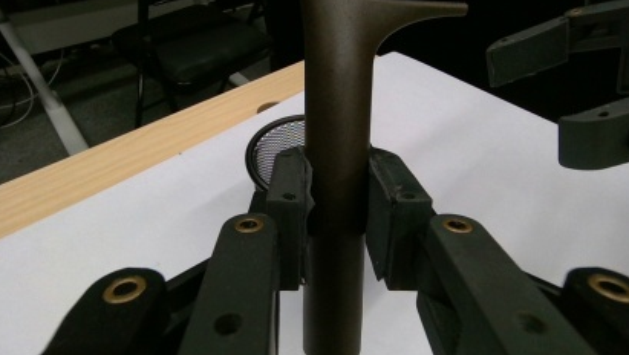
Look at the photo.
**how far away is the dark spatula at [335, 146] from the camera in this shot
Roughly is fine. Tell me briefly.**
Maybe 8 cm.

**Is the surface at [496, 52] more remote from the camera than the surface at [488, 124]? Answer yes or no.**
no

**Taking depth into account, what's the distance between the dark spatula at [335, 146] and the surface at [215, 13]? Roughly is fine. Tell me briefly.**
About 127 cm.

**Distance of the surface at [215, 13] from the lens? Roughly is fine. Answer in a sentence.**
It's 116 cm away.

